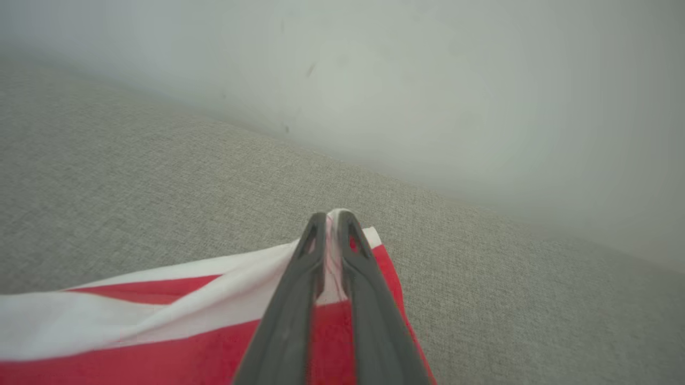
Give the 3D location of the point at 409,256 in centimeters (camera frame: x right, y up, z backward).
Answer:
(3.9, -2.5, -14.9)

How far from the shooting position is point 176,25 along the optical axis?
30.9 cm

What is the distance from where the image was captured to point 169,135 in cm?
18.7

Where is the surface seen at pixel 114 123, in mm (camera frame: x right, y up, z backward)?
(-166, 65, -186)

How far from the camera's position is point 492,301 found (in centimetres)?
13.8

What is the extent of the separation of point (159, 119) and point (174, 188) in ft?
0.270

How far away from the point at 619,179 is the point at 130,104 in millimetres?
490

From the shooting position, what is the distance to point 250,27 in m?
0.287

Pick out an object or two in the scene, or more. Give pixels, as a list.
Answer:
- garment [160, 331]

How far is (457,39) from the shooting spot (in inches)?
9.47

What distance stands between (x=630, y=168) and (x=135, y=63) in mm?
642

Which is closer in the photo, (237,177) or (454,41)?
(237,177)

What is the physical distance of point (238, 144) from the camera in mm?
192

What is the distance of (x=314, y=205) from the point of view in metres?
0.163

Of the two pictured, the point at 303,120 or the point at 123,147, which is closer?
the point at 123,147

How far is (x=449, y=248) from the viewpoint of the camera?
0.158 meters

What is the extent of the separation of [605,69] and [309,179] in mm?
281
